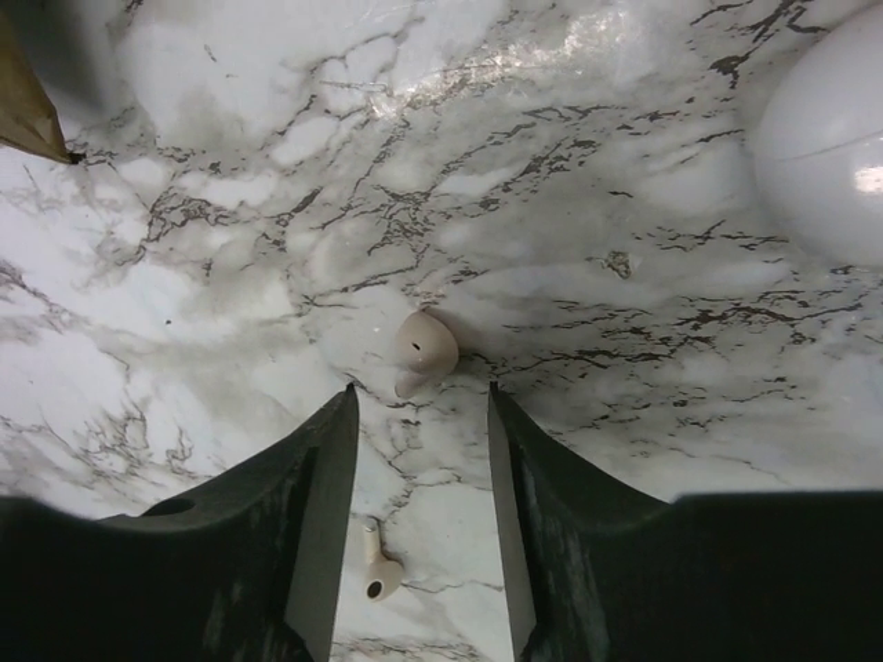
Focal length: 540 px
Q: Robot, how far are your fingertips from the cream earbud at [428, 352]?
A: I'd put it at 0.015 m.
